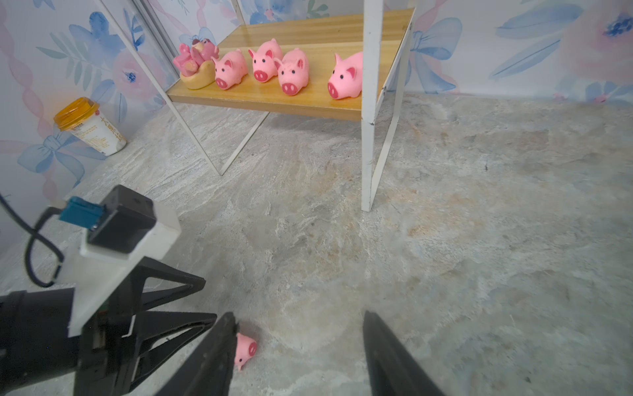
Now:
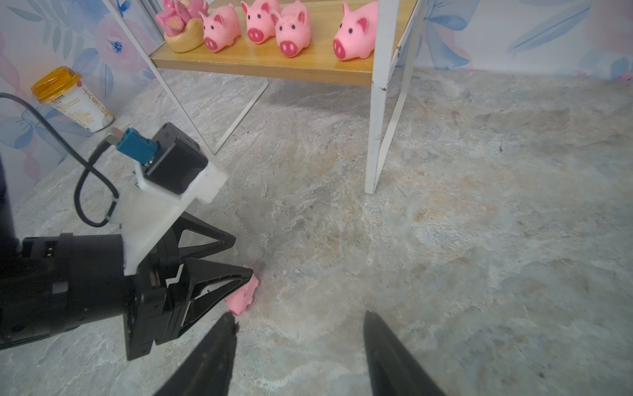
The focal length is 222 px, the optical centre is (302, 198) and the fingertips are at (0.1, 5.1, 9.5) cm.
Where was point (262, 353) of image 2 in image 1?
[268, 364]
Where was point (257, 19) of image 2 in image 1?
[262, 63]
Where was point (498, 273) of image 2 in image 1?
[486, 284]
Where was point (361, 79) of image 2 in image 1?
[352, 115]
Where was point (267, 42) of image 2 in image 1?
[270, 80]
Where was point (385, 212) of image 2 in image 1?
[381, 228]
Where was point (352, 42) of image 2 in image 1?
[343, 85]
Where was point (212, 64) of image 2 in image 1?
[222, 100]
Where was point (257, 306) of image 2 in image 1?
[263, 319]
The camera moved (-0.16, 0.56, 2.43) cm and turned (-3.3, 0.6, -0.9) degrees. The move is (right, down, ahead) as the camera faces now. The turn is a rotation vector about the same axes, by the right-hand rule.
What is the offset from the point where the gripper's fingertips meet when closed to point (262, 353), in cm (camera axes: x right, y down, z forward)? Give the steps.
In image 1: (268, 364)
Lens distortion: small
With the camera's turn undone = (268, 364) rotated by (3.3, -0.6, 0.9) degrees = (265, 345)
Parallax in y = 345 − 353 = -8 px, too small to triangulate
Depth by eye ≈ 23.0 cm
Right of the camera ≈ -4.1 cm
Down from the camera ≈ 15.1 cm
Offset = (right, down, depth) − fingertips = (-4.1, 15.1, 23.0) − (0.1, 5.1, 9.5) = (-4.2, 10.0, 13.5) cm
Between the fingers? no
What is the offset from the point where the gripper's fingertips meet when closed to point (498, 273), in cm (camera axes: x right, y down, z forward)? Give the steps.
In image 1: (486, 284)
Lens distortion: small
With the camera's turn undone = (486, 284) rotated by (3.3, -0.6, 0.9) degrees = (477, 272)
Parallax in x = 477 − 498 = -21 px
Pixels from centre = 477 − 302 = 175 px
Depth = (focal length × move right − pixels from centre × move ahead) / parallax = (222 × (-0.16) − 175 × 2.43) / (-21) = (-35.52 − 425.25) / (-21) = -460.77 / (-21) = 21.9 cm
Right of the camera ≈ 19.5 cm
Down from the camera ≈ 6.9 cm
Offset = (right, down, depth) − fingertips = (19.5, 6.9, 21.9) − (0.1, 5.1, 9.5) = (19.4, 1.8, 12.4) cm
Between the fingers? no
